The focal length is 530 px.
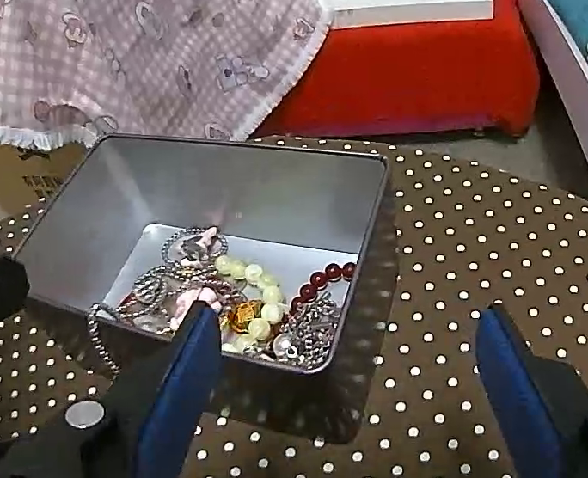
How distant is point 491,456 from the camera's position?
182 mm

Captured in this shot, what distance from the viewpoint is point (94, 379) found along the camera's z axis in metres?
0.238

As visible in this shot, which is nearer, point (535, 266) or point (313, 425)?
point (313, 425)

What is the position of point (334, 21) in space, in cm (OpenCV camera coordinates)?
(8.6, -48.3, 111.0)

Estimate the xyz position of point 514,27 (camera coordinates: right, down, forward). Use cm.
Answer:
(48.7, -46.6, 103.7)

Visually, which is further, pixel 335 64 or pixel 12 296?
pixel 335 64

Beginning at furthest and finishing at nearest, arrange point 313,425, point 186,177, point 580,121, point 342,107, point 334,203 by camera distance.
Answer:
point 342,107 → point 580,121 → point 186,177 → point 334,203 → point 313,425

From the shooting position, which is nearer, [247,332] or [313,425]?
[313,425]

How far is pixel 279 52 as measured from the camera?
1.111 metres

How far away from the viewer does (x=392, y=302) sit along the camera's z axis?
0.236 metres

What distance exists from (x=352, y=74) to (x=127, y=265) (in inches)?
38.80

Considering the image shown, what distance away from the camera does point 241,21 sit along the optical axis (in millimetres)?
1061

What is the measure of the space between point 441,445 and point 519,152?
120.4 centimetres

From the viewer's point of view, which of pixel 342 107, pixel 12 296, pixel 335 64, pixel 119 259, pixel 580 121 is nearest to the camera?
pixel 12 296

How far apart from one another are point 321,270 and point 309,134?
108.0 cm

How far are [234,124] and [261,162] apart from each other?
93.8 centimetres

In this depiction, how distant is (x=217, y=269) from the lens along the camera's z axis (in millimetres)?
255

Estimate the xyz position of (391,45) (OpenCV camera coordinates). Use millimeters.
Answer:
(210, -420, 1090)

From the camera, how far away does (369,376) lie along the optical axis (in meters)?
0.206

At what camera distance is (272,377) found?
0.158 metres

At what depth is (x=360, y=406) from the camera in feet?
0.648

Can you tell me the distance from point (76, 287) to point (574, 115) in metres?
0.933

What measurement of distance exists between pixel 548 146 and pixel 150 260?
3.994 ft
